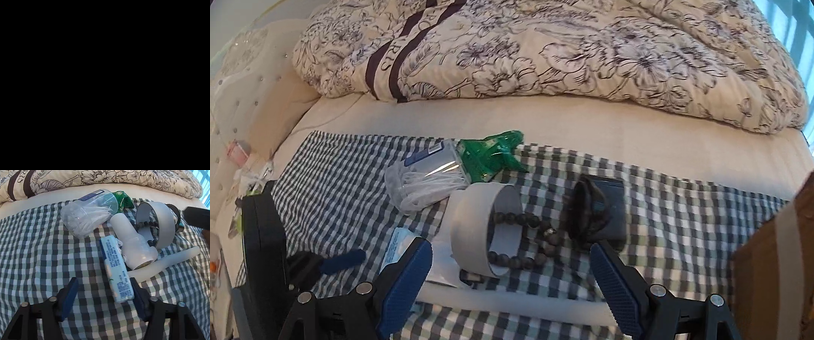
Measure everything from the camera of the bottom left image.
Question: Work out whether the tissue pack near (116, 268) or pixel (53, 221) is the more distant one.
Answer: pixel (53, 221)

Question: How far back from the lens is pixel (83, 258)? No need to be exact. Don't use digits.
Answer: one hundred fifty millimetres

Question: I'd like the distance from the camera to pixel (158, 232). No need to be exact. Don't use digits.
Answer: one hundred eighty-eight millimetres

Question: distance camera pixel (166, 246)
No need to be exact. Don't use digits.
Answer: one hundred thirty-four millimetres

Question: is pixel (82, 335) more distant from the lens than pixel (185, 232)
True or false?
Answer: false

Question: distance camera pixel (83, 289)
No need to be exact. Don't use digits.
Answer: one hundred twenty-eight millimetres

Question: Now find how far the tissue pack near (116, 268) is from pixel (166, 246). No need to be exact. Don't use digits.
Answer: ninety-one millimetres

